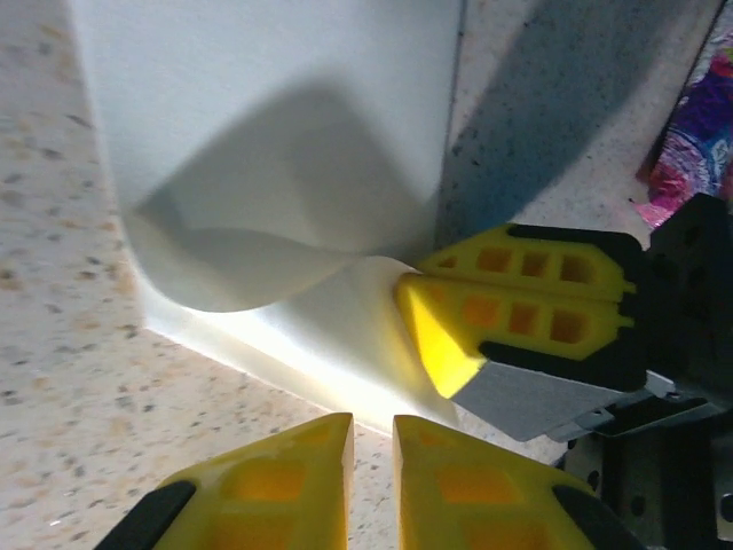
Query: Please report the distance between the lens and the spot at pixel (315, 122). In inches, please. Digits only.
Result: 4.4
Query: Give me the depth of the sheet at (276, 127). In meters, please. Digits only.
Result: 0.105
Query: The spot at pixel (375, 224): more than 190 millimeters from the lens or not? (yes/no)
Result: no
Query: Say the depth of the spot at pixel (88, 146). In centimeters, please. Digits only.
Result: 8.2
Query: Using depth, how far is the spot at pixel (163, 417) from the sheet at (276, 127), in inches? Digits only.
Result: 3.0
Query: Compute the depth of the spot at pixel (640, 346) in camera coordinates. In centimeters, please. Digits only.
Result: 11.1
